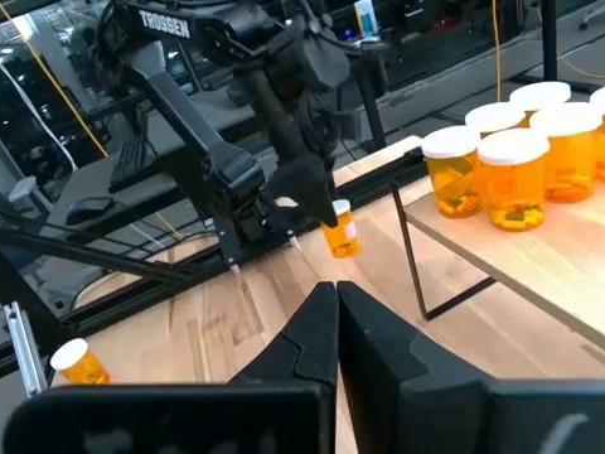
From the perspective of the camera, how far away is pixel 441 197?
13.62 inches

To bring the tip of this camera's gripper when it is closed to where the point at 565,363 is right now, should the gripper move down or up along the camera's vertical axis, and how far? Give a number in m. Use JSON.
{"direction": "down", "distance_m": 0.104}

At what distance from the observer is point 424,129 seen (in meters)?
3.084

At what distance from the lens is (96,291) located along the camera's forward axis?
754 mm

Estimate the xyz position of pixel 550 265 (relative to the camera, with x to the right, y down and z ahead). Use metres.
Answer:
(0.163, 0.025, 0.267)

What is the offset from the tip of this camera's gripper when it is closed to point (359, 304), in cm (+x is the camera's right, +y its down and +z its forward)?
(0.2, -0.2, -2.1)

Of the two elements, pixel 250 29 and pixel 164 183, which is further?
pixel 164 183

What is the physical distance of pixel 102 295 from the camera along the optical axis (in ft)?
2.416

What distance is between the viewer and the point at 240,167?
62.1 centimetres

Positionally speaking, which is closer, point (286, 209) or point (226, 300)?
point (226, 300)

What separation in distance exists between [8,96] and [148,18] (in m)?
3.518

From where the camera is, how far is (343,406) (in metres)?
0.401

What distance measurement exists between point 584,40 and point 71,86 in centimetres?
437.5

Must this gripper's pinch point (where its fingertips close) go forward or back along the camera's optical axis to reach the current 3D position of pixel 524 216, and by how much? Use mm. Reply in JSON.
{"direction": "forward", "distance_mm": 194}

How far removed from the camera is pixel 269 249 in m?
0.681

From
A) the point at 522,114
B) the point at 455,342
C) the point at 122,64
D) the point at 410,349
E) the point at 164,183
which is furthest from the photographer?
the point at 164,183

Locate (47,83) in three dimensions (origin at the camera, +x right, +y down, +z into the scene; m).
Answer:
(-2.069, -1.158, 3.266)

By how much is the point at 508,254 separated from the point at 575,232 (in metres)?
0.048

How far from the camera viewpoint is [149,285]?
69.4cm

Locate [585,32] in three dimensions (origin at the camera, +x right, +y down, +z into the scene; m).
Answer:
(2.568, -1.768, 3.667)

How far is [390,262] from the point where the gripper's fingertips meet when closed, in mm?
467

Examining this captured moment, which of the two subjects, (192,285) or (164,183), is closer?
(192,285)

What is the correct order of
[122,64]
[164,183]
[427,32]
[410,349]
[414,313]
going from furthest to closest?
[427,32], [164,183], [122,64], [414,313], [410,349]

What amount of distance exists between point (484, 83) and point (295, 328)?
391.1cm

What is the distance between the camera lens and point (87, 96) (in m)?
3.415

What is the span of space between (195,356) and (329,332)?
506 mm

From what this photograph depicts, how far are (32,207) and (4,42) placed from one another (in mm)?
1642
